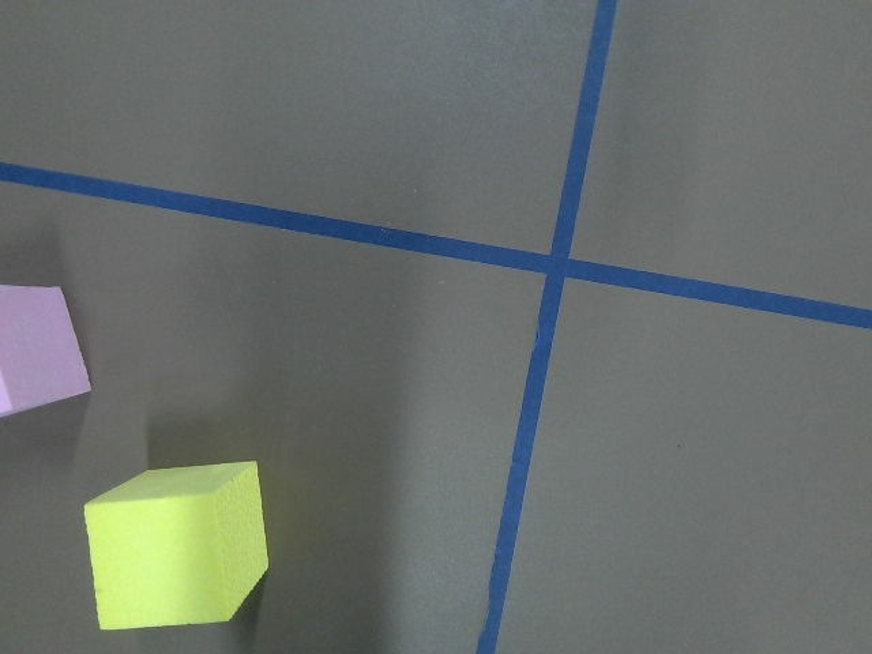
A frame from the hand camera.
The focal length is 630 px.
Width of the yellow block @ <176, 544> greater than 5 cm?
Yes.

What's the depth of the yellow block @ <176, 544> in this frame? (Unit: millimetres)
285 mm.

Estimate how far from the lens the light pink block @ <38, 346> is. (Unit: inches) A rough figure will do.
12 in.

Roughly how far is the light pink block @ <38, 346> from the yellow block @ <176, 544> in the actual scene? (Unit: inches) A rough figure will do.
5 in.

